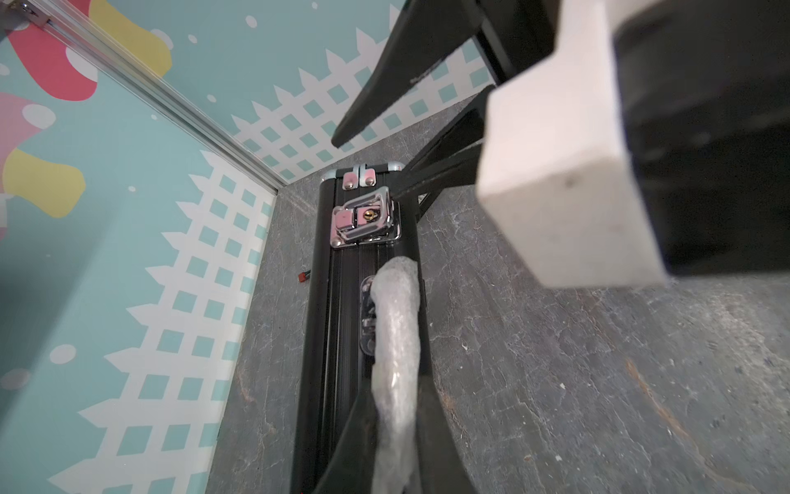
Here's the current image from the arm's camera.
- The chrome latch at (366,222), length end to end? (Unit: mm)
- ~38 millimetres
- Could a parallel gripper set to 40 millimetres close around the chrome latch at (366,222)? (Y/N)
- Y
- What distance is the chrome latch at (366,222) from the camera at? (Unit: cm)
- ~15.1 centimetres
